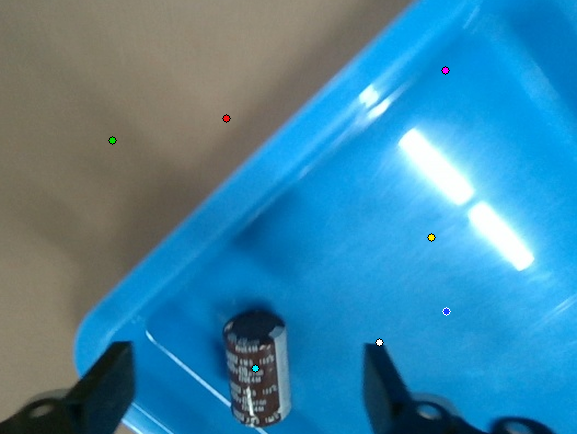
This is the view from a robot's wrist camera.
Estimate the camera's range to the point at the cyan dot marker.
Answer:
19.6 centimetres
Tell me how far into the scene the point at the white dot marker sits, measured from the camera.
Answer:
21.9 centimetres
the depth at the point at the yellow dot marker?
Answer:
20.1 centimetres
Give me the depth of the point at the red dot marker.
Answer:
18.3 centimetres
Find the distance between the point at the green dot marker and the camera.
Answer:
18.4 centimetres
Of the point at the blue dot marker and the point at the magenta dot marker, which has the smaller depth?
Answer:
The point at the magenta dot marker
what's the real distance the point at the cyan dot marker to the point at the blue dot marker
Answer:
9.8 centimetres
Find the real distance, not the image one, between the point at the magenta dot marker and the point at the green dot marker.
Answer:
14.6 centimetres
